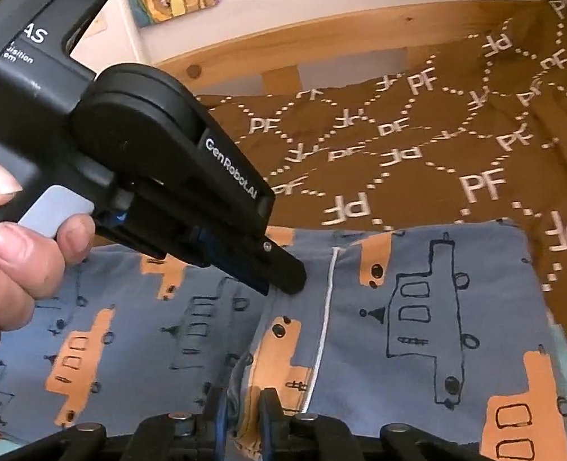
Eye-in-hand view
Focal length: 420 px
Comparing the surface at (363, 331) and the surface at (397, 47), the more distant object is the surface at (397, 47).
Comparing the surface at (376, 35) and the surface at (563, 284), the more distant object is the surface at (376, 35).
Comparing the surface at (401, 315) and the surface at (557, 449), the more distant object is the surface at (401, 315).
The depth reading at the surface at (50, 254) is 12.9 centimeters.
